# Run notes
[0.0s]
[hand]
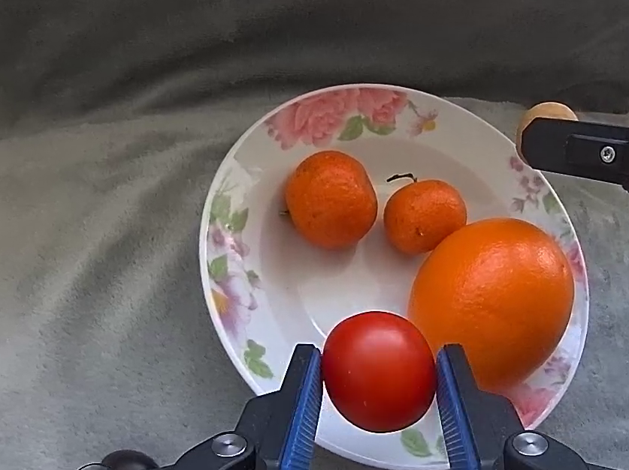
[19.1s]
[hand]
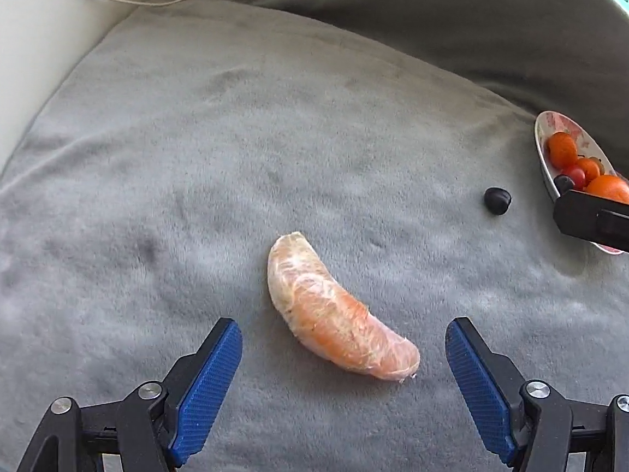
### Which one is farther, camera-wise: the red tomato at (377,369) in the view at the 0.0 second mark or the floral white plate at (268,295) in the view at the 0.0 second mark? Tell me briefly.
That's the floral white plate.

